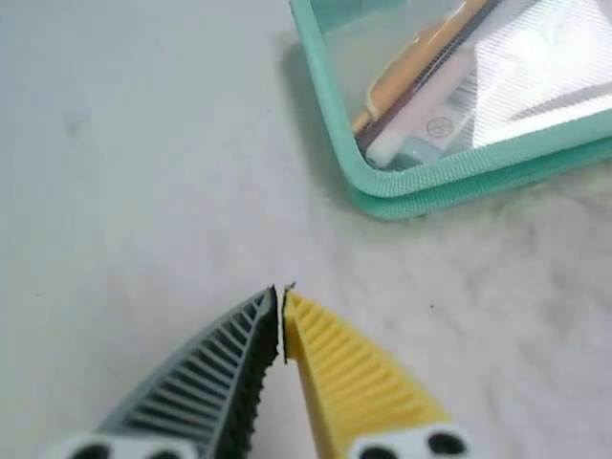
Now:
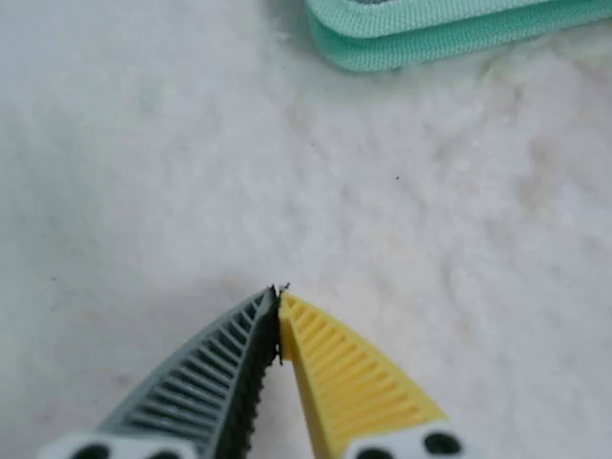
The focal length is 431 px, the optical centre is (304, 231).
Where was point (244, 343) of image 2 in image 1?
on the gripper
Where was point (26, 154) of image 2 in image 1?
[123, 301]
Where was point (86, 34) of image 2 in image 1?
[174, 205]
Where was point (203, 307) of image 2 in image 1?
[264, 434]
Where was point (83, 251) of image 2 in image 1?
hidden
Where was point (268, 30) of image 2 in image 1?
[314, 191]
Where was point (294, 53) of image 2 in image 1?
[335, 207]
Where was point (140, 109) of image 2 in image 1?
[213, 260]
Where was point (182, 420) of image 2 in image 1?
on the gripper
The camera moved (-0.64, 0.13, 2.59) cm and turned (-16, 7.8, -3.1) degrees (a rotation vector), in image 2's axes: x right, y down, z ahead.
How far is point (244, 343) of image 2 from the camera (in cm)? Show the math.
Same point in image 1: it moves with the camera, so can't triangulate
Estimated depth ~ 11.0 cm
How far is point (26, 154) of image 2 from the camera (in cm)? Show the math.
Same point in image 1: (123, 301)
Lens distortion: small
With the camera's turn undone = (123, 301) rotated by (16, -7.8, 3.1) degrees = (49, 168)
Shift in x = 49 - 26 = 23 px
Pixels from centre = 49 - 304 = -255 px
Depth = (focal length * move right - pixels from centre * move ahead) / shift = (431 * (-0.64) - (-255) * 2.59) / 23 = (-275.84 - (-660.45)) / 23 = 384.61 / 23 = 16.7 cm
